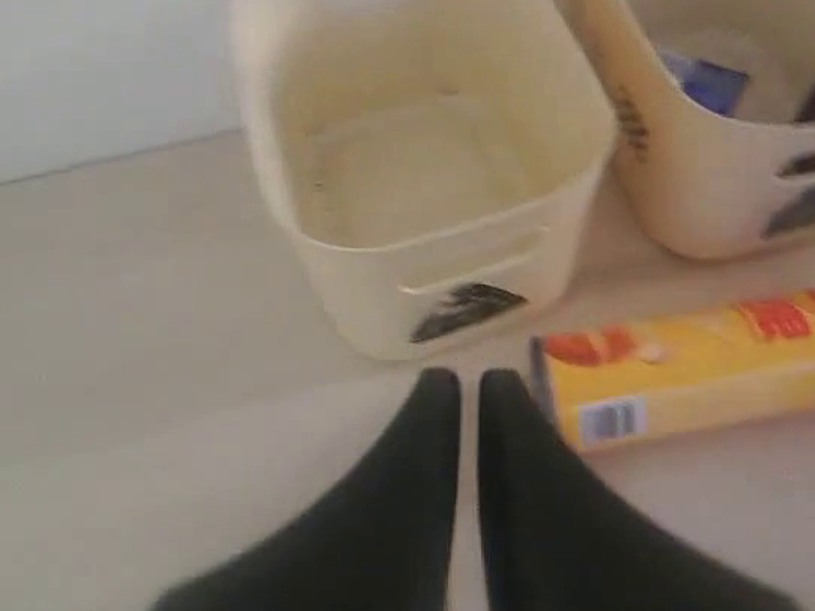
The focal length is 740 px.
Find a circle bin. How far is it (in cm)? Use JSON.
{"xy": [429, 118], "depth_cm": 61.1}
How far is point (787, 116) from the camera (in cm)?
57.9
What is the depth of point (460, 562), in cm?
40.6
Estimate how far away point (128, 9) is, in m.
0.502
